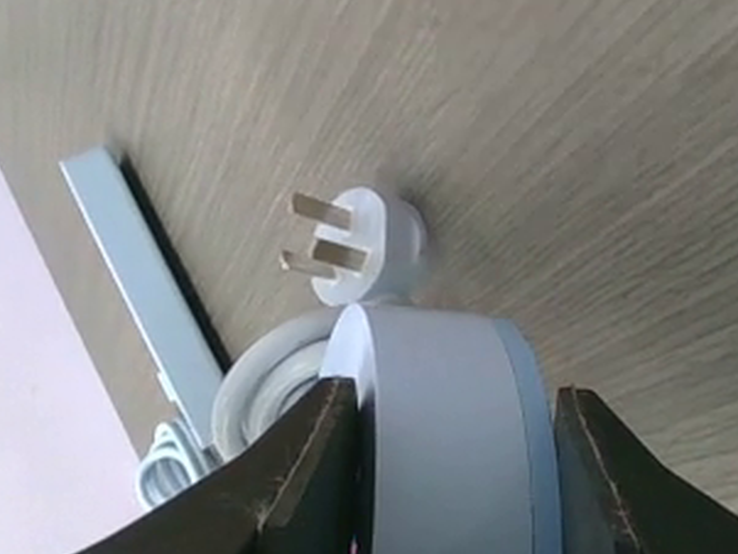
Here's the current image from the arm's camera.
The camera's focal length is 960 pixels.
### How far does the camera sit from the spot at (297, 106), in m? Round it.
~0.33 metres.

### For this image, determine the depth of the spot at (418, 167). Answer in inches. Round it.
~11 inches.

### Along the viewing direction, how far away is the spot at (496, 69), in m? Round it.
~0.23 metres.

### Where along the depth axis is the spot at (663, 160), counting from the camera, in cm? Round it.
~19 centimetres.

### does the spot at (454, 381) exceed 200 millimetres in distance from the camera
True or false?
False.

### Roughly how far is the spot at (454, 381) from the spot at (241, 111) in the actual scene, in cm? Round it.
~26 centimetres.

